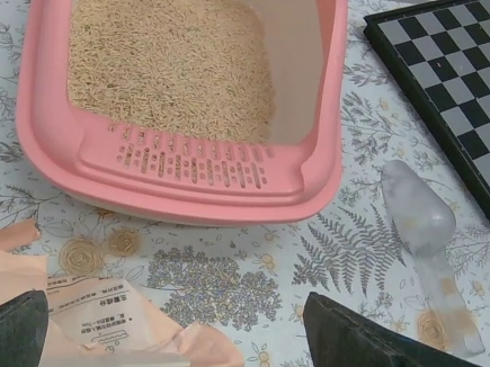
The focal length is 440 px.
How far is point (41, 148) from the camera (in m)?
0.326
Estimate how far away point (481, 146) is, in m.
0.539
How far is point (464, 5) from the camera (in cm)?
63.3
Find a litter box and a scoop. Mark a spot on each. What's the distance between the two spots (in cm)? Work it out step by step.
Litter box: at (125, 168), depth ≈ 32.9 cm
Scoop: at (426, 223), depth ≈ 46.4 cm
Gap across the image ≈ 30.3 cm
Depth gap = 46.4 - 32.9 = 13.5 cm
Distance = sqrt(gap across the image^2 + depth gap^2) = sqrt(30.3^2 + 13.5^2) = 33.2 cm
